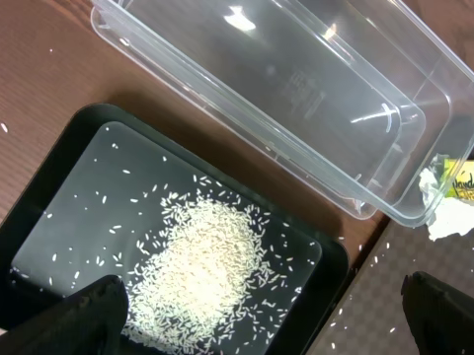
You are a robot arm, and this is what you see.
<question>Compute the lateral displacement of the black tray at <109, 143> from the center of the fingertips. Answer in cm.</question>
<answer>13.3 left</answer>
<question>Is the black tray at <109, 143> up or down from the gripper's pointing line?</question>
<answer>down</answer>
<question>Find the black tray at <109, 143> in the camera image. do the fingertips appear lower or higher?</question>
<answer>lower</answer>
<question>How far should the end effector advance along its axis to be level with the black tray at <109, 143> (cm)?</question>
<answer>19.3</answer>
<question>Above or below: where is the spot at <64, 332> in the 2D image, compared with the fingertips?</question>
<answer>below</answer>
